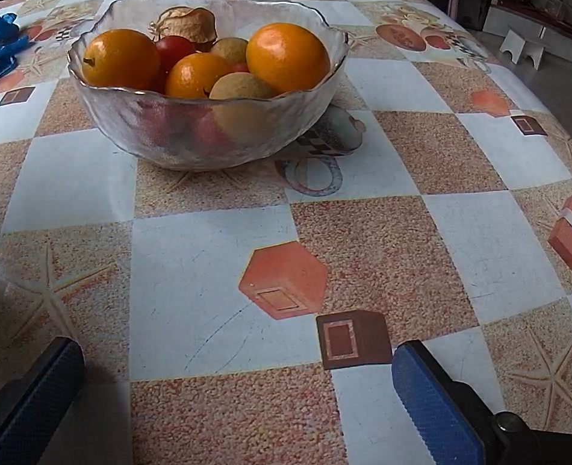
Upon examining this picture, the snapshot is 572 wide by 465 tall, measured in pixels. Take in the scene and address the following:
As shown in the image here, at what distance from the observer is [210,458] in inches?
3.59

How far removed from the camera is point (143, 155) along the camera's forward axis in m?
0.138

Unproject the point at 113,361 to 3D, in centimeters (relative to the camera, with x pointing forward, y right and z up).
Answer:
(10.4, -5.4, -4.2)

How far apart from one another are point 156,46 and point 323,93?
0.077 meters

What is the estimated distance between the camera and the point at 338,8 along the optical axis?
1.004 ft

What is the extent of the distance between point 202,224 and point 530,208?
166 millimetres

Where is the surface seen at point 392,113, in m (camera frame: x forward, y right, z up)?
(0.202, 0.063, 0.068)

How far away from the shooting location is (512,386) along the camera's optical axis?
0.113 meters

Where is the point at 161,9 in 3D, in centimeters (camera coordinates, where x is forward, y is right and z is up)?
(17.2, -6.5, 12.5)

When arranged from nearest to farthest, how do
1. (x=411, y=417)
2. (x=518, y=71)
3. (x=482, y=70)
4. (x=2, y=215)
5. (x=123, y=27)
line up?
1. (x=411, y=417)
2. (x=2, y=215)
3. (x=123, y=27)
4. (x=482, y=70)
5. (x=518, y=71)

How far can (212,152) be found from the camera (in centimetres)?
13.6

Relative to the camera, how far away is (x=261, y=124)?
0.128 m

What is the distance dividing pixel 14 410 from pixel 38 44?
305 millimetres

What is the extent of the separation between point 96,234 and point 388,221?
11.9 cm

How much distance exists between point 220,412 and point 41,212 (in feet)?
0.367

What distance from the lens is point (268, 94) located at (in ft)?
0.435

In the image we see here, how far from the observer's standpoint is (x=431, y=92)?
22.2 cm

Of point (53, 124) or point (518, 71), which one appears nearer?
point (53, 124)

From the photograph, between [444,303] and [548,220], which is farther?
[548,220]

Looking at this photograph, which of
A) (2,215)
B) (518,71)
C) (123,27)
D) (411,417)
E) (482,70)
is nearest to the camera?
(411,417)

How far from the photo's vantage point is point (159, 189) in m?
0.149

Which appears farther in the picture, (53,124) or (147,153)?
(53,124)

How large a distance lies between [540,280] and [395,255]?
3.03 inches
